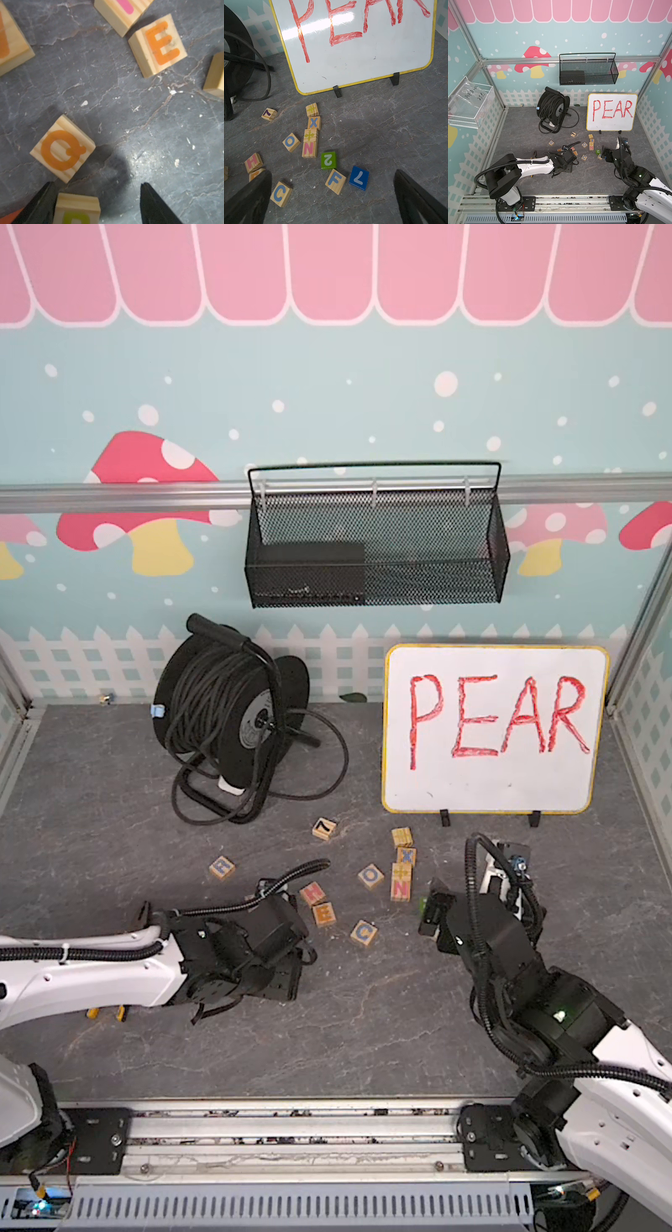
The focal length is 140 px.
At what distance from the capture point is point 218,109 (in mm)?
130

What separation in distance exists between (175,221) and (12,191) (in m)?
0.101

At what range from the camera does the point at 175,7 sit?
0.115 meters

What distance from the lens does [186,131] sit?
122 millimetres

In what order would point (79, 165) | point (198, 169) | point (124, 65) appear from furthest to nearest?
point (198, 169)
point (124, 65)
point (79, 165)

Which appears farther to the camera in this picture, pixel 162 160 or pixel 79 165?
pixel 162 160

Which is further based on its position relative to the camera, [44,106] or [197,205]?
[197,205]

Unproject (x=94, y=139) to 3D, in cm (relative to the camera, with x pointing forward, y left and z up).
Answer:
(10.2, 1.4, -1.9)

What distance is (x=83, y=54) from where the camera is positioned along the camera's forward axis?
0.098 meters

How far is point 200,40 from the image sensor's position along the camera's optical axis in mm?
122

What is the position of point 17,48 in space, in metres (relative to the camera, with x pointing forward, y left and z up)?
(0.074, 0.055, 0.035)

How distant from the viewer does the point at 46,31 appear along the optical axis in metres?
0.091

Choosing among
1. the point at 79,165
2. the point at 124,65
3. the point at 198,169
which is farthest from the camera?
the point at 198,169

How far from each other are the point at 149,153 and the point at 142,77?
56mm

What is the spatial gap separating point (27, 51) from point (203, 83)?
0.444 ft

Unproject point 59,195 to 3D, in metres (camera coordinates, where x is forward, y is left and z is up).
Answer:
(0.092, 0.037, -0.054)

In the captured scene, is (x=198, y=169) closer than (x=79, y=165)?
No

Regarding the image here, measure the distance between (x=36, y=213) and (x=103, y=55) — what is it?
0.327ft

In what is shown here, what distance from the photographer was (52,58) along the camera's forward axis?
0.092 meters

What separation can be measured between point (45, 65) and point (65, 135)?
47mm

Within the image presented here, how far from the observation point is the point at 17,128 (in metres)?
0.088

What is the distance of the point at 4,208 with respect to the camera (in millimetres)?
88

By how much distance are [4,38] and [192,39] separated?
13.6cm
